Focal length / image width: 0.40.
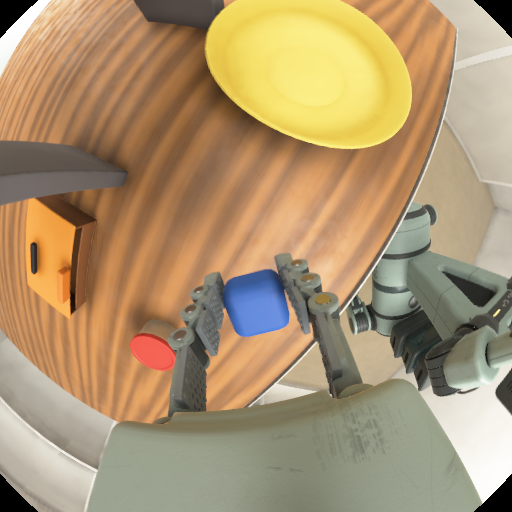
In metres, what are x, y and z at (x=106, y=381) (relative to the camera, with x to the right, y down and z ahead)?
(-0.431, 0.362, 0.390)

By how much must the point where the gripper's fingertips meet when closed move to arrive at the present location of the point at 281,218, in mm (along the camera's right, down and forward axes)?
(38, -73, 123)

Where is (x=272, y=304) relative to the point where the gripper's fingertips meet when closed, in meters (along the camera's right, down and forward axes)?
(0.015, 0.011, -0.010)

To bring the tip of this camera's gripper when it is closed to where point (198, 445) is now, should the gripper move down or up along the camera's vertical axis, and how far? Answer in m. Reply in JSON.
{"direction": "down", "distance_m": 0.018}

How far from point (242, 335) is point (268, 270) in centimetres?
5.4

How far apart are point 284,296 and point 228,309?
0.041m

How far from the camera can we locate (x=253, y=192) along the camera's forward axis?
0.258 meters

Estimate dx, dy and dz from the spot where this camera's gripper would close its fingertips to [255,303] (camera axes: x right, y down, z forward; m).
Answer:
(0.003, 0.010, -0.012)

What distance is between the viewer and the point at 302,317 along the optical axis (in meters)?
0.097

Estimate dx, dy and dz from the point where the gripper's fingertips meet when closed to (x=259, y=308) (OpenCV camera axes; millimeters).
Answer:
(6, 14, -10)

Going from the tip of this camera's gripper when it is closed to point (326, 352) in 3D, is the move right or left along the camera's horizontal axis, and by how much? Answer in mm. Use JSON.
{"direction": "right", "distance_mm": 29}

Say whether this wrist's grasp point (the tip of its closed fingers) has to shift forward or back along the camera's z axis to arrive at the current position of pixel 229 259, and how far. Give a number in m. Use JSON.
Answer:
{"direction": "forward", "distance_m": 0.139}

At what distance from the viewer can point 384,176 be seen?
0.837 feet

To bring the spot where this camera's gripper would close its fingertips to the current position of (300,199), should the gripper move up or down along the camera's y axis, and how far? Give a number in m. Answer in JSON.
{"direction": "up", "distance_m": 0.099}

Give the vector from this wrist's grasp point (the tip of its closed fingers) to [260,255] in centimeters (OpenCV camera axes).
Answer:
(1.0, -2.3, 14.0)

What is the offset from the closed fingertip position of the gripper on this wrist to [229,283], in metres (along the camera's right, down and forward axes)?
(-0.016, -0.002, 0.002)

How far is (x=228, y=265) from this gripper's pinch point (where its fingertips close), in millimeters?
147

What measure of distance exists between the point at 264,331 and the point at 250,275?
4.4 centimetres

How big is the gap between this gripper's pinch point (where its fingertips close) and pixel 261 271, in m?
0.014

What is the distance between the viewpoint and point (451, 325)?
0.923 ft
